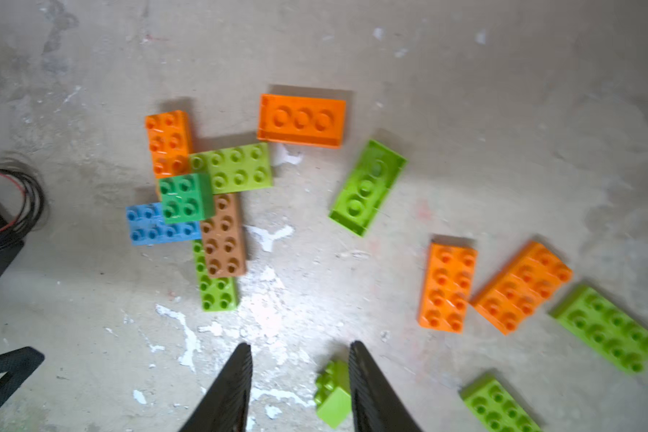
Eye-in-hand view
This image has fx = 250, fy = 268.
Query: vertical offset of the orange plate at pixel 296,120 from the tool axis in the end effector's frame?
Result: Up by 6.6 cm
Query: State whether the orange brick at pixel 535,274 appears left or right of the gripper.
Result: Right
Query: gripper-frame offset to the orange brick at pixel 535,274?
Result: Right by 17.4 cm, then down by 2.8 cm, then forward by 8.2 cm
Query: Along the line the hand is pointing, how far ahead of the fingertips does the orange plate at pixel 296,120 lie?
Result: 13.4 cm
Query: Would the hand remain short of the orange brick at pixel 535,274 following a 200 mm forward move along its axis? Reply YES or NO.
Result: NO
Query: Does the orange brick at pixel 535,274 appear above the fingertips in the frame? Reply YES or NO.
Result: YES
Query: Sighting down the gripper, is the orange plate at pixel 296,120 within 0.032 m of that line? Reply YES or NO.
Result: NO
